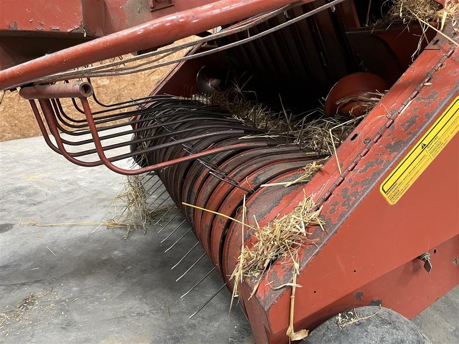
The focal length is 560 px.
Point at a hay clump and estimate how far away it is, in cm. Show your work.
Pixel: (277, 242)
Endpoints: (233, 291), (321, 207)
Span in the image = √((321 − 233)² + (291 − 207)²) = 122 px
True span ≈ 29.9 cm
Depth = focal length × true span / span in the image = 560 × 29.9 / 122 = 137.2 cm
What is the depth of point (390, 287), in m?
1.497
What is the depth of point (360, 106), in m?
1.833
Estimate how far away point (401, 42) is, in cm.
173.1
